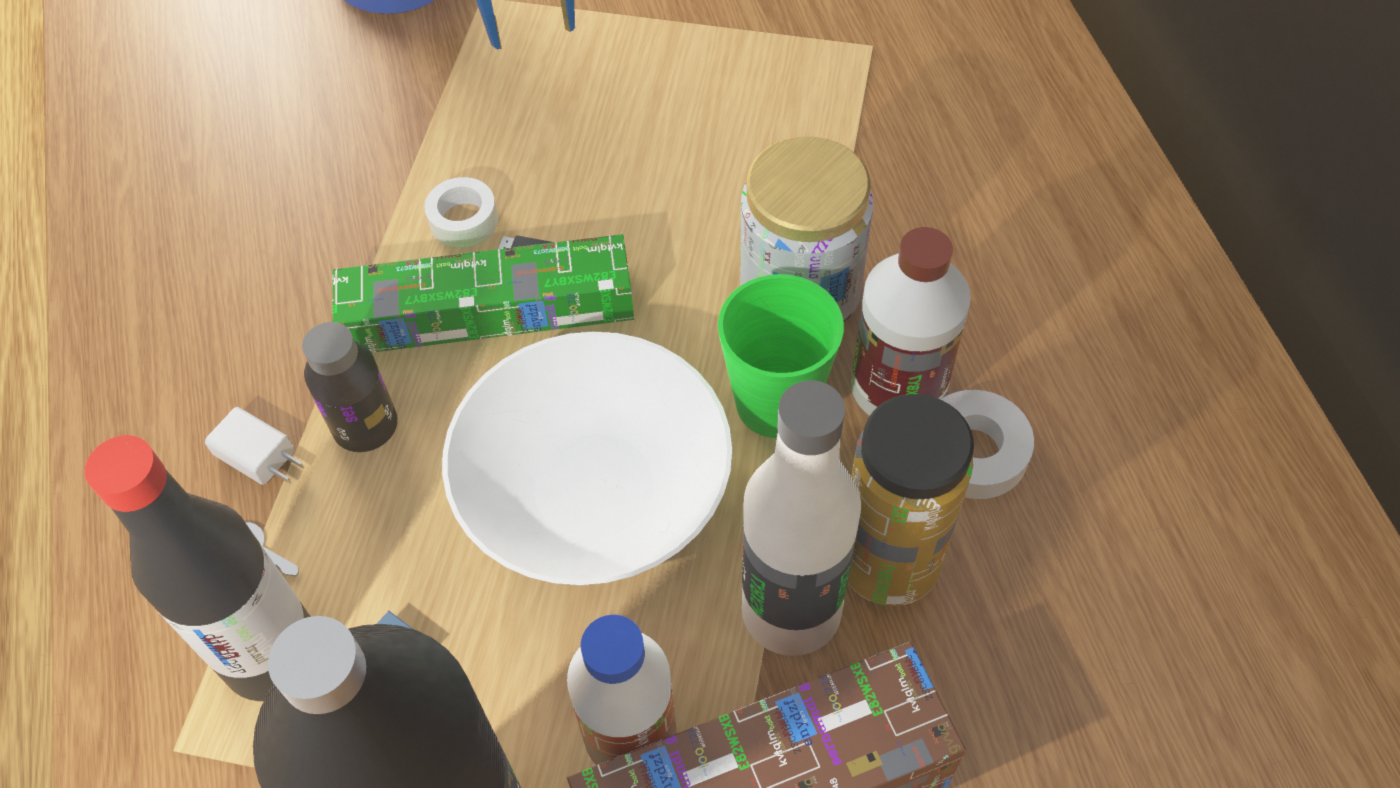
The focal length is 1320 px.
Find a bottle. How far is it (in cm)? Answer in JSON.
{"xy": [372, 713], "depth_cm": 47.7}
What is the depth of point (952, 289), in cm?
77.3
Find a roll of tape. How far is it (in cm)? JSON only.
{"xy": [455, 197], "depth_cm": 96.0}
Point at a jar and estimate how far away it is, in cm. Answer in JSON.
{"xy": [808, 217], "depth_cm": 80.6}
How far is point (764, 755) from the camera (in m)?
0.67
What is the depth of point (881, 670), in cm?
69.4
